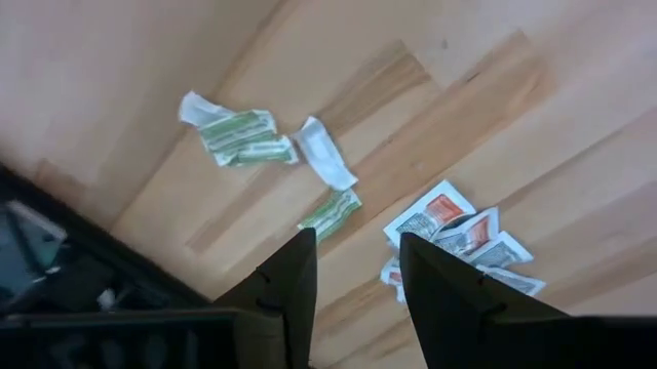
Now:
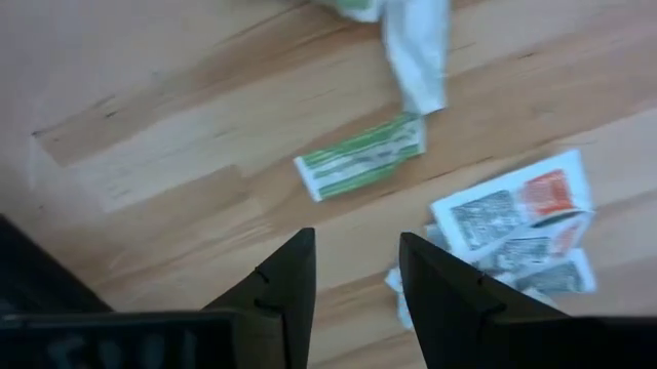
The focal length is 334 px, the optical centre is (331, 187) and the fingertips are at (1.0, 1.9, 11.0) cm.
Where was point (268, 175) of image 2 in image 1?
[288, 236]
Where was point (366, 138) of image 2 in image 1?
[325, 207]
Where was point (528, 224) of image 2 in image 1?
[440, 229]
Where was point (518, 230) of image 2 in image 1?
[437, 233]
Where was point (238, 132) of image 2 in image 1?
[266, 220]
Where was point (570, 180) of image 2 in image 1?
[451, 198]
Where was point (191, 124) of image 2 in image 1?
[246, 221]
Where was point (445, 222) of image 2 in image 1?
[393, 239]
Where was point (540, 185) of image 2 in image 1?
[435, 205]
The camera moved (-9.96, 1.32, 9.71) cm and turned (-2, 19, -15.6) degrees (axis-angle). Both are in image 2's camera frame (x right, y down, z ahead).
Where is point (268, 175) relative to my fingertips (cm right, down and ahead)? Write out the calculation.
In image 1: (288, 236)
Lens distortion: small
Corrected for the turn = (288, 236) rotated by (2, -19, 15.6) degrees = (156, 198)
Shift in x = 156 − 268 = -112 px
Pixels from centre = 156 − 331 = -175 px
Depth = (focal length × move right − pixels from centre × move ahead) / shift = (334 × (-9.96) − (-175) × 9.71) / (-112) = (-3326.64 − (-1699.25)) / (-112) = -1627.39 / (-112) = 14.5 cm
Right of the camera = (x − centre x) × depth / focal length = (268 − 331) × 14.5 / 334 = -2.7 cm
Down from the camera = (y − centre y) × depth / focal length = (175 − 187) × 14.5 / 334 = -0.5 cm
Offset = (right, down, depth) − fingertips = (-2.7, -0.5, 14.5) − (1.0, 1.9, 11.0) = (-3.7, -2.4, 3.5) cm
Between the fingers? no
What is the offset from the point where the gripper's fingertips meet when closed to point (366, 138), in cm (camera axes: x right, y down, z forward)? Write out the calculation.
In image 1: (325, 207)
Lens distortion: small
Corrected for the turn = (325, 207) rotated by (2, -19, 15.6) degrees = (207, 178)
Shift in x = 207 − 366 = -159 px
Pixels from centre = 207 − 331 = -124 px
Depth = (focal length × move right − pixels from centre × move ahead) / shift = (334 × (-9.96) − (-124) × 9.71) / (-159) = (-3326.64 − (-1204.04)) / (-159) = -2122.6 / (-159) = 13.3 cm
Right of the camera = (x − centre x) × depth / focal length = (366 − 331) × 13.3 / 334 = 1.4 cm
Down from the camera = (y − centre y) × depth / focal length = (138 − 187) × 13.3 / 334 = -2.0 cm
Offset = (right, down, depth) − fingertips = (1.4, -2.0, 13.3) − (1.0, 1.9, 11.0) = (0.4, -3.9, 2.3) cm
Between the fingers? no
